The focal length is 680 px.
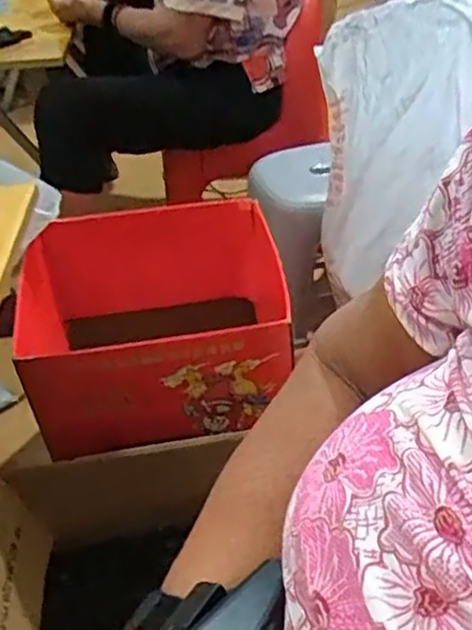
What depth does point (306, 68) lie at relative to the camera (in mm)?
1508

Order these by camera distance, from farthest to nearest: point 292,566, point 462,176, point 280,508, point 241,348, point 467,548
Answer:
point 241,348 > point 280,508 > point 462,176 > point 292,566 > point 467,548

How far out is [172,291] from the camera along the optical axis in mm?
1249

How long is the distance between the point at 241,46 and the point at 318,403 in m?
1.220

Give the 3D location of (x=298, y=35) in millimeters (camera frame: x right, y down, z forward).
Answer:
(133, -569, 1464)

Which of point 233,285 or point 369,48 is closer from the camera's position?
point 369,48

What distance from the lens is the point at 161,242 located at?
1194 millimetres

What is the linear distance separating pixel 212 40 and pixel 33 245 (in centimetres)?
58.6

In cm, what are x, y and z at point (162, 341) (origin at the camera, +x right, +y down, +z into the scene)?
(-9.3, 3.6, 87.5)

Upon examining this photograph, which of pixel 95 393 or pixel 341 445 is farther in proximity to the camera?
pixel 95 393

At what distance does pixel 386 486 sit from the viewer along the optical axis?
20.5 centimetres

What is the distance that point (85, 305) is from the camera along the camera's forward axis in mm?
1223

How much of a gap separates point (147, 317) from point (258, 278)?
0.216 metres

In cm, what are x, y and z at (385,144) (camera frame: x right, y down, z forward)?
(20.4, -22.9, 93.6)

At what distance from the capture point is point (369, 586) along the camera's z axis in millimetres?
189

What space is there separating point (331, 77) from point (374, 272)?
298 millimetres

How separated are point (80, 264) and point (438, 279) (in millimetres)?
954

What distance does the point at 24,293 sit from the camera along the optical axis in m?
1.140

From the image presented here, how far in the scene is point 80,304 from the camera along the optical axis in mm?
1219

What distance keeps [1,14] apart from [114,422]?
1070mm

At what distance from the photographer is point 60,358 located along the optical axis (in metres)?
0.850

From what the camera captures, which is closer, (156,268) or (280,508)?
(280,508)

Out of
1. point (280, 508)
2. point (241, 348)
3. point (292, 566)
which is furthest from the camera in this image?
point (241, 348)
